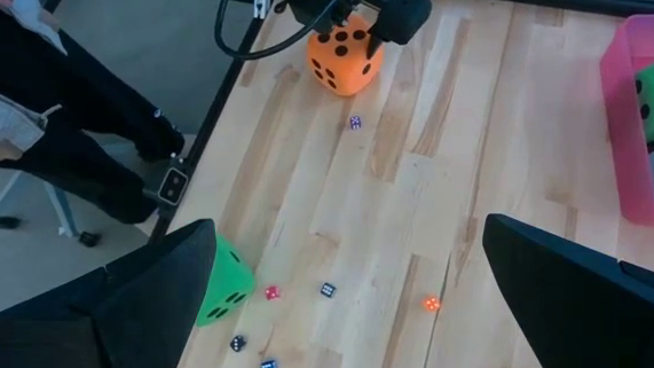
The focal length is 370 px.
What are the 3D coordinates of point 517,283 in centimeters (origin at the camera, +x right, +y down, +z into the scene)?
(4.8, 2.5, 9.4)

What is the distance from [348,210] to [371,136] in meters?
0.11

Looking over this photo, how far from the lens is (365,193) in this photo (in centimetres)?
49.0

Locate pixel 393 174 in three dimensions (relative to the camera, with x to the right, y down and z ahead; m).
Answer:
(0.087, -0.012, 0.493)

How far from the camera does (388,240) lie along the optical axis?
1.534 feet

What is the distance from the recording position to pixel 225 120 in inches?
21.70

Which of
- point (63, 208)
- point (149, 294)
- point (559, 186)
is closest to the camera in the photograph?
point (149, 294)

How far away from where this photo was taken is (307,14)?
1.242 feet

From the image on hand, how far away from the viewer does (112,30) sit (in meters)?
1.75

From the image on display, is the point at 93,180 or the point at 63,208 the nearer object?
the point at 93,180

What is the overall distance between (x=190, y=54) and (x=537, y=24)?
1476 millimetres

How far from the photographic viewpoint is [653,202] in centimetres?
39.3

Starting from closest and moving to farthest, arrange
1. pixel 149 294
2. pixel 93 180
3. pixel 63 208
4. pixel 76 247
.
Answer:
1. pixel 149 294
2. pixel 93 180
3. pixel 63 208
4. pixel 76 247

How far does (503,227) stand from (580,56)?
0.55 meters

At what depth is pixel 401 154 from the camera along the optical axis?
501mm

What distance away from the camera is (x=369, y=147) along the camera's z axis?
0.51m

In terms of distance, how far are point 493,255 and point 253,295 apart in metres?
0.40

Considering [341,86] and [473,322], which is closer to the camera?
[473,322]

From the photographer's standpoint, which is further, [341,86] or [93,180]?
[93,180]

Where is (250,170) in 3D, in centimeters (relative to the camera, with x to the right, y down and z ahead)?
(-10.7, -1.9, 52.1)

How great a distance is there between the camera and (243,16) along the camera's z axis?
166.4 centimetres

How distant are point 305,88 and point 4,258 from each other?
5.001 feet

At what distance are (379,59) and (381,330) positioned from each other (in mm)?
349
